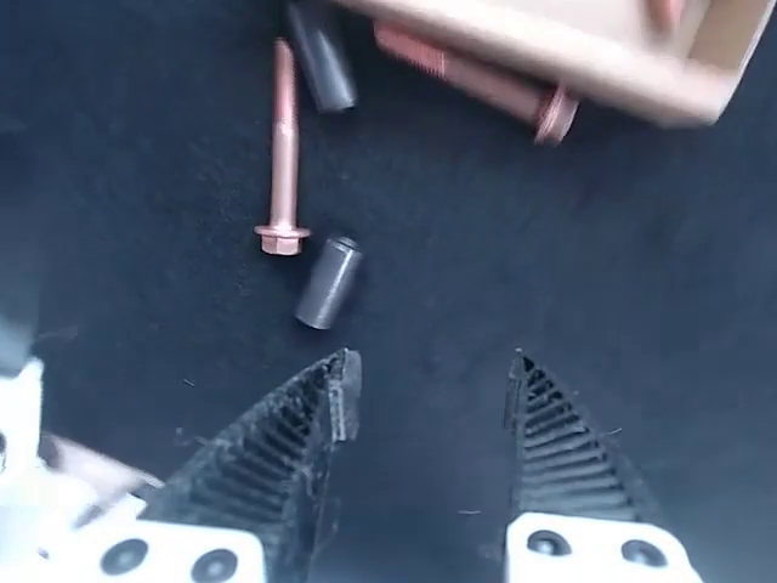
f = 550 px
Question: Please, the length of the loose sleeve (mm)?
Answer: about 39 mm

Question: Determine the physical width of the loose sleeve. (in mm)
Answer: about 17 mm

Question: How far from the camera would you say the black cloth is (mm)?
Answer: about 222 mm

